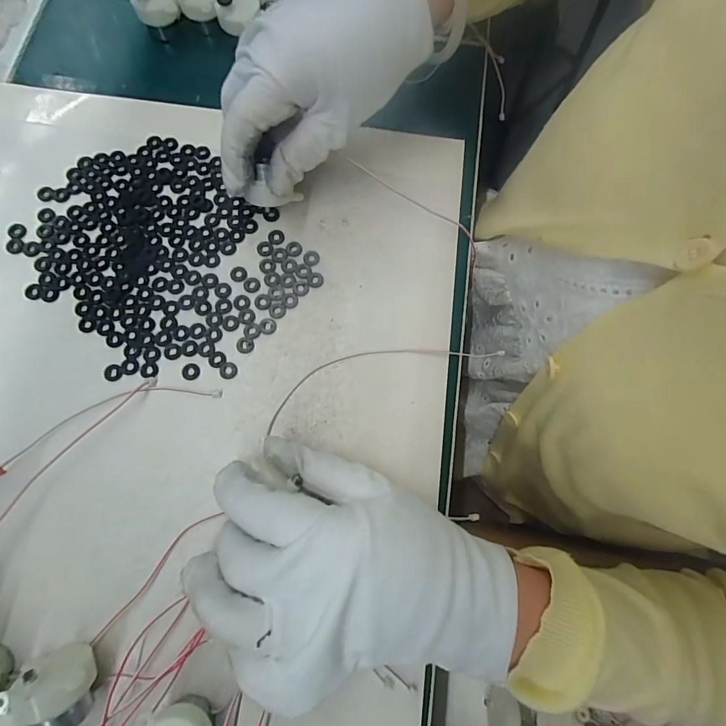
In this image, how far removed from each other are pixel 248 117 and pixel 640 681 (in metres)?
0.355

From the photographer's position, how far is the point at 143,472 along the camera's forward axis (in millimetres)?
237

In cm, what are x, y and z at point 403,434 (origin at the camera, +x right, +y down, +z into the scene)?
(2.4, 4.3, 24.4)

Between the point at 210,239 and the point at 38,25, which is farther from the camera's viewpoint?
the point at 38,25

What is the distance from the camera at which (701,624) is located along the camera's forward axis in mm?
229

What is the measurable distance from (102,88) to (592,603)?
1.464 ft

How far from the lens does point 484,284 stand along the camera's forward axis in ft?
0.939

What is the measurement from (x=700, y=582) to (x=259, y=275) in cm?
33.7

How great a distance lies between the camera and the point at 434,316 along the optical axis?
26.5 cm

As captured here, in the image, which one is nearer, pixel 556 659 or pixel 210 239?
pixel 556 659

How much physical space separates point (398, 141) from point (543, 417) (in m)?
0.221

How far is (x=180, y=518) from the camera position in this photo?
230 millimetres

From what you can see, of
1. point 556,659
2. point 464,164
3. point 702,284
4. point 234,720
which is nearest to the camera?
point 702,284

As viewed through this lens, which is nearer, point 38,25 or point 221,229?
point 221,229

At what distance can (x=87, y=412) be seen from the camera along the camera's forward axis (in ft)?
0.791

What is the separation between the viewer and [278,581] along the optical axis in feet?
0.573

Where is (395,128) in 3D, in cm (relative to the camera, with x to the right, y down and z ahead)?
(2.4, -17.2, 30.0)

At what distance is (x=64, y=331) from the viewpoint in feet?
0.832

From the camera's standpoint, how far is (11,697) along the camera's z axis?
0.187 meters

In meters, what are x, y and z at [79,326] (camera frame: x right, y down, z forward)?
(-0.177, -0.023, 0.255)

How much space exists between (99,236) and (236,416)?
0.154 metres

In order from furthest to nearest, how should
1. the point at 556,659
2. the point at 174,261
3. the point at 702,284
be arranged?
1. the point at 174,261
2. the point at 556,659
3. the point at 702,284

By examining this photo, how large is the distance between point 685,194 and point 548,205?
6.4 centimetres
